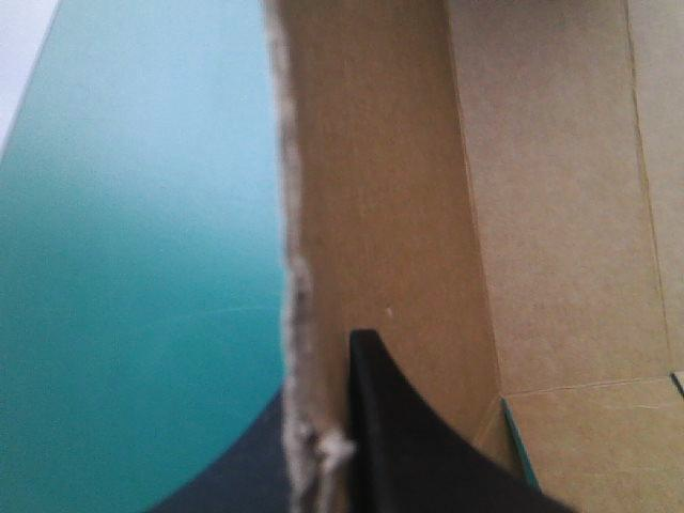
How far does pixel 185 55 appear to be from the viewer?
0.452m

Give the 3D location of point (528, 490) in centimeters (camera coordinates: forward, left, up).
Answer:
(6.2, -2.2, -3.0)

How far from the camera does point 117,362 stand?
17.03 inches

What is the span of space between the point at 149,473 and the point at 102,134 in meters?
0.286

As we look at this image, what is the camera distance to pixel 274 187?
0.410 meters

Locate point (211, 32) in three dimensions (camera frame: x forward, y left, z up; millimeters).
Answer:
(448, 106, 167)

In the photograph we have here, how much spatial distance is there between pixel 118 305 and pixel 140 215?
3.01 inches

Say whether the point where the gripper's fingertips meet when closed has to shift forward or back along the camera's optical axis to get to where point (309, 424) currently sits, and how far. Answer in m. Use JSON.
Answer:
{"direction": "back", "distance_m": 0.039}

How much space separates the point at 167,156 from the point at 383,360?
38.6 centimetres

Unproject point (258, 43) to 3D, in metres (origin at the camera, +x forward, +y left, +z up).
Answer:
(0.432, 0.065, 0.152)

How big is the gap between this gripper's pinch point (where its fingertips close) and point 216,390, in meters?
0.310

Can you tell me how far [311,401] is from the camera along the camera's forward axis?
8.7 cm

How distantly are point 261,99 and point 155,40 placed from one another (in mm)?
122

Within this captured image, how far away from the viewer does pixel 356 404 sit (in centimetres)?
9.7

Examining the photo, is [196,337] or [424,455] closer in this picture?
[424,455]

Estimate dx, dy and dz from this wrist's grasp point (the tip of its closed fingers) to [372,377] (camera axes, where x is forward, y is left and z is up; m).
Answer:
(-0.027, -0.005, 0.006)

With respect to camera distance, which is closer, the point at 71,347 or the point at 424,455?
the point at 424,455

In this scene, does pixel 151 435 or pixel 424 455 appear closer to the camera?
pixel 424 455

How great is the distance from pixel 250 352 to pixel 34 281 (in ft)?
0.724

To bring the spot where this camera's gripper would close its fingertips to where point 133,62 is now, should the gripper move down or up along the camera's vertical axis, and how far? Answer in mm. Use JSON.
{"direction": "up", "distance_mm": 179}

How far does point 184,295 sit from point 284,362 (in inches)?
3.99

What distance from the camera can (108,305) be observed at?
44.3cm

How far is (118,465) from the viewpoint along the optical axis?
420mm

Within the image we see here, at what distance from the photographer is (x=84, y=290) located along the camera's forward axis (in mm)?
452

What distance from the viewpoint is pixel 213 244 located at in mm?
419
